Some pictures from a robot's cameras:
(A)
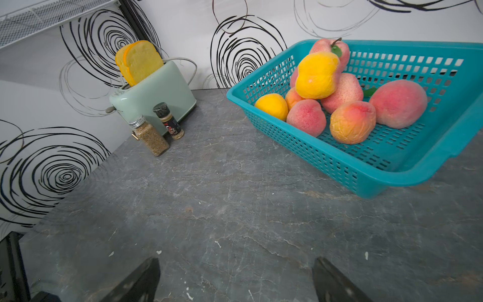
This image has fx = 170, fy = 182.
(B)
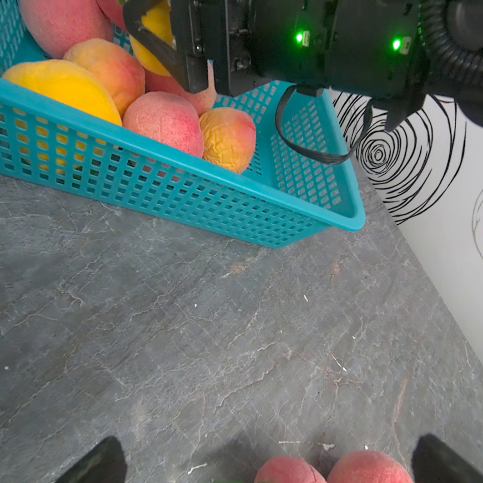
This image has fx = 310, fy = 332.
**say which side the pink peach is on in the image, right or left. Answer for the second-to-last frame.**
right

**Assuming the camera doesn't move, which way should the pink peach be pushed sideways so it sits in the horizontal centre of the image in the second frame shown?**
right

